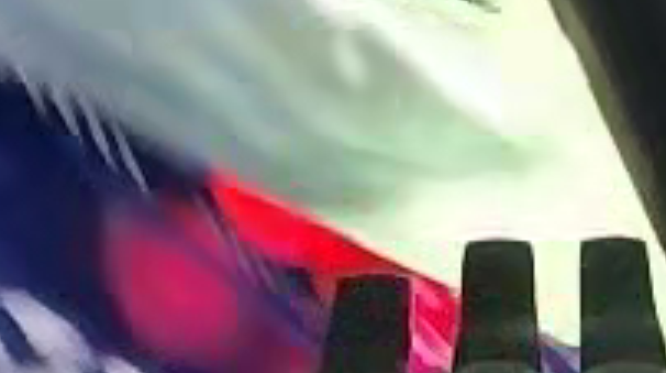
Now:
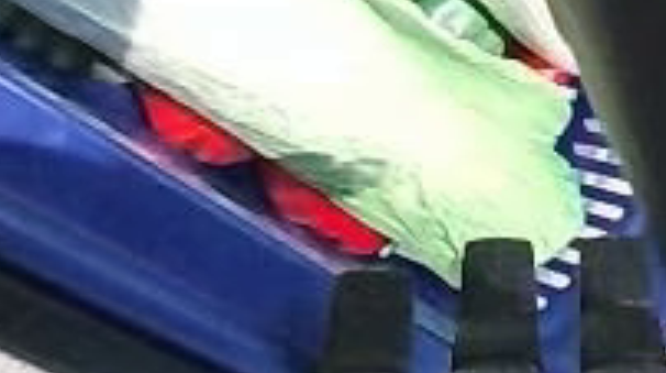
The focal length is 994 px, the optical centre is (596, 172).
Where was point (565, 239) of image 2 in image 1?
out of view
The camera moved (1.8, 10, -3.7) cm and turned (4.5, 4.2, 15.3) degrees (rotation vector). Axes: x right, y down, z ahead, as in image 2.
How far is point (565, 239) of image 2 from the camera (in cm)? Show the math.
Same point in image 1: out of view, so can't triangulate
Estimated depth ≈ 41.4 cm
